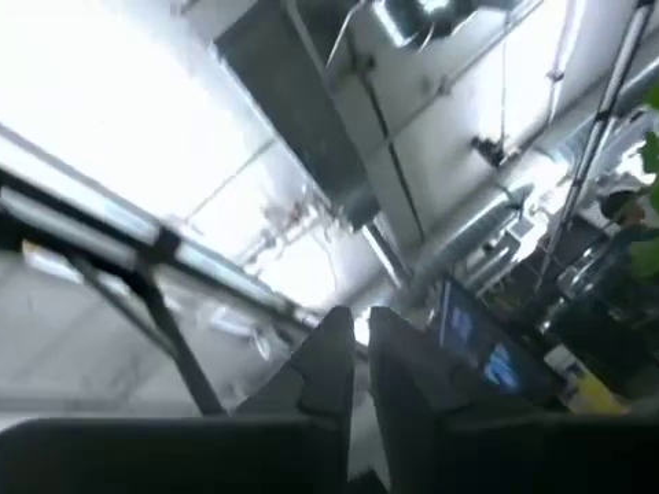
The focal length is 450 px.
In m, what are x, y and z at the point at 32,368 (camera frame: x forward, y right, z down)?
(2.913, -1.999, 0.817)

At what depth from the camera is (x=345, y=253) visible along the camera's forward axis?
13.941 feet

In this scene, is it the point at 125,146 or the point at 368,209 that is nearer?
the point at 125,146

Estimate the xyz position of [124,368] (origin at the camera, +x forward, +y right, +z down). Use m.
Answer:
(3.497, -1.643, 0.972)

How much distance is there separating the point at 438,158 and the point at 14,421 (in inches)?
159.15

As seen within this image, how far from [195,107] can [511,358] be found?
191.3cm

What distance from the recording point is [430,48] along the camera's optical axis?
10.588 ft

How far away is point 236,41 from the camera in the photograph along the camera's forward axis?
1840 mm

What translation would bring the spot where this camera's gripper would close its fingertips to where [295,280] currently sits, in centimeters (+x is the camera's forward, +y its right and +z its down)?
(393.8, -31.7, 28.8)

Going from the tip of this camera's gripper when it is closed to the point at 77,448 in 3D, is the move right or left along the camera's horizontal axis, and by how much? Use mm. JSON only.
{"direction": "left", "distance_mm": 28}

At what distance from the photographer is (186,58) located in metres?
2.06

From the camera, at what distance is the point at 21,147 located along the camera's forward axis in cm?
115.6

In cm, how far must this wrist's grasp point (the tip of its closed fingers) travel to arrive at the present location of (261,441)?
7.7

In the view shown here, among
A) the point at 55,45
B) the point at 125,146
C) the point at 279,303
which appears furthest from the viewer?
the point at 279,303

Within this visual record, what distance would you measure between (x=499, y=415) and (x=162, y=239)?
1.77m

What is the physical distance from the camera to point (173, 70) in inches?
81.43

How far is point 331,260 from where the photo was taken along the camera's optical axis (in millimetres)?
4165

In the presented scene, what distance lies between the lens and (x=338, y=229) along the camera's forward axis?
3.81 m

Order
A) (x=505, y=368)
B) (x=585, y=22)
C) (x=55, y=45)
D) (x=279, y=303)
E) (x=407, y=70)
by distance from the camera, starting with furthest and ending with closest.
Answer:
(x=585, y=22) > (x=407, y=70) > (x=279, y=303) > (x=55, y=45) > (x=505, y=368)

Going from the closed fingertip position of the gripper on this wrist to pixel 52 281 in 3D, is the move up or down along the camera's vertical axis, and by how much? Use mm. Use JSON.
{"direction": "down", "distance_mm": 188}

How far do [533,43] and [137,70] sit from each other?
3485 millimetres

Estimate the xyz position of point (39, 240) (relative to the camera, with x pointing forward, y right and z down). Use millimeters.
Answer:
(780, -521, -11)

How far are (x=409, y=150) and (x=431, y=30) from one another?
63.30 inches

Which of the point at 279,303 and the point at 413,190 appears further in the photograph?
the point at 413,190

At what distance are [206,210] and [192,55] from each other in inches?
40.77

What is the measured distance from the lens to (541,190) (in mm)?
5601

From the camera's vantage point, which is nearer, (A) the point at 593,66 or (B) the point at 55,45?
(B) the point at 55,45
